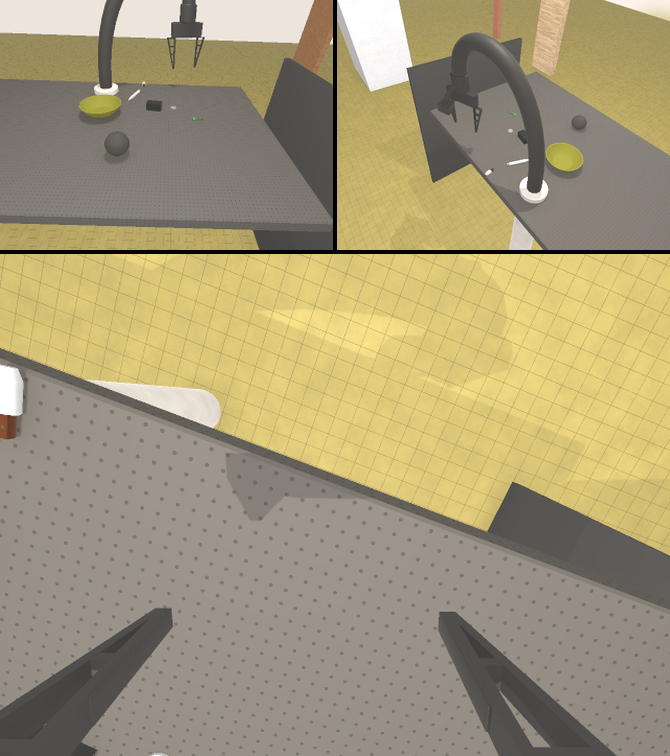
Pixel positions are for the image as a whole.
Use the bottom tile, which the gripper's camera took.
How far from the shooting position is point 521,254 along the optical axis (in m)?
0.78

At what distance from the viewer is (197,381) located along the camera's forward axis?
85.4 cm

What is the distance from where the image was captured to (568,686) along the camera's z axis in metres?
0.23

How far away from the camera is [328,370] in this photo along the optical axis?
842 mm

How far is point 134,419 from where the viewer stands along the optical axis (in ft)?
0.64

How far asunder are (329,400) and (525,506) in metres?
0.46

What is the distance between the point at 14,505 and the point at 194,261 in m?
0.77

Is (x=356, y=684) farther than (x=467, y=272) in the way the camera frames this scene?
No

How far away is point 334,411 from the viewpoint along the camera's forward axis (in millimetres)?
863

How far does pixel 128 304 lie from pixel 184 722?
2.834 ft

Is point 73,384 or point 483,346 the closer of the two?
point 73,384

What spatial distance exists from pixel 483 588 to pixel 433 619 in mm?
32

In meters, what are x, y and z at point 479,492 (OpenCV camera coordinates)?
(0.327, -0.027, 0.901)

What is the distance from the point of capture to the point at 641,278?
2.574ft

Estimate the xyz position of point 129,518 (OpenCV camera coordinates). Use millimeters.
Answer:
(-107, 7, 207)

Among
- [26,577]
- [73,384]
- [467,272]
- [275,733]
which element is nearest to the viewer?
[73,384]

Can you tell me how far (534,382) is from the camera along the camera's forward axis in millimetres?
838

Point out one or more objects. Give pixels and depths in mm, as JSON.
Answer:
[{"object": "plug", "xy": [10, 400], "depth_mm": 184}]
